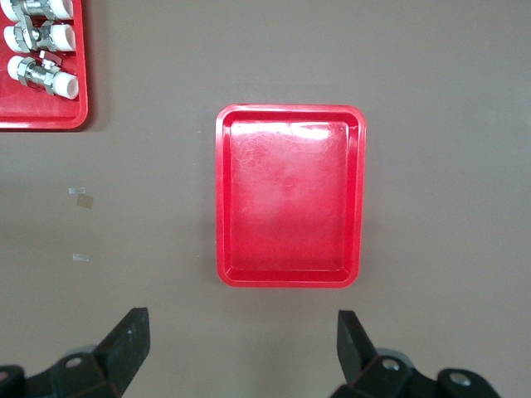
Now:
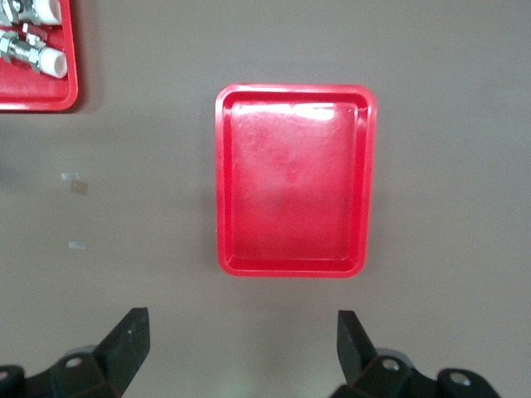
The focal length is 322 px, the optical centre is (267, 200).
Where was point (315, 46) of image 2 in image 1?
[308, 69]
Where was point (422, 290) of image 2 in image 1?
[415, 300]
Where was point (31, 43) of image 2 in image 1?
[47, 68]
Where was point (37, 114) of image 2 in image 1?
[49, 132]
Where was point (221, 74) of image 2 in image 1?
[222, 95]
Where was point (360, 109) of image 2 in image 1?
[351, 128]
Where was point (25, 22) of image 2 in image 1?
[42, 49]
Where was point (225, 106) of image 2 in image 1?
[224, 125]
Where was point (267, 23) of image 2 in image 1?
[264, 49]
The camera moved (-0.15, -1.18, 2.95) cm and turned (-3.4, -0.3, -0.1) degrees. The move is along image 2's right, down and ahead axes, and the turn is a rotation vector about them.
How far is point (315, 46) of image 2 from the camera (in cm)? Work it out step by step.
In image 1: (308, 69)
Lens distortion: small
Without the rotation = (308, 69) rotated by (3.4, 0.3, 0.1) degrees = (311, 46)
Parallax in x = 311 − 315 = -4 px, too small to triangulate
Depth ≈ 53.1 cm
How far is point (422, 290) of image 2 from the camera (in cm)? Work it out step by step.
In image 1: (415, 300)
Lens distortion: small
Without the rotation = (415, 300) rotated by (3.4, 0.3, 0.1) degrees = (414, 280)
Parallax in y = 280 − 290 = -10 px
Pixels from centre = 280 − 200 = 80 px
Depth = (focal length × move down − pixels from centre × move ahead) / parallax = (322 × (-1.18) − 80 × 2.95) / (-10) = (-379.96 − 236) / (-10) = -615.96 / (-10) = 61.6 cm
